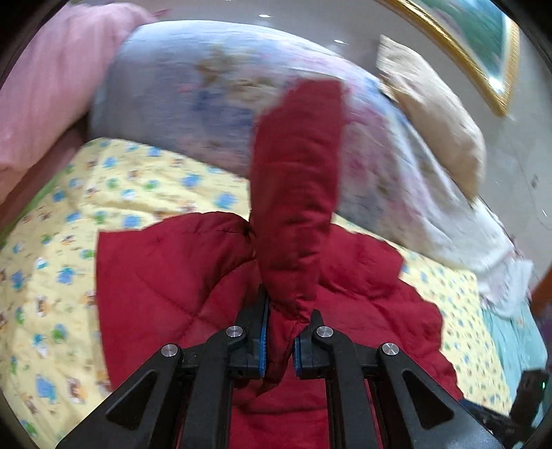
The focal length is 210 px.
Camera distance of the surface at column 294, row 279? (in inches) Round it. 3
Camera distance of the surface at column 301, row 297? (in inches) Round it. 3
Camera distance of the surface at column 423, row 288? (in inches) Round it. 19
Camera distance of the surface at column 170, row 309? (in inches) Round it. 5
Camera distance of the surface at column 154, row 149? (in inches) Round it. 19
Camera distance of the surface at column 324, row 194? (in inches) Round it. 3
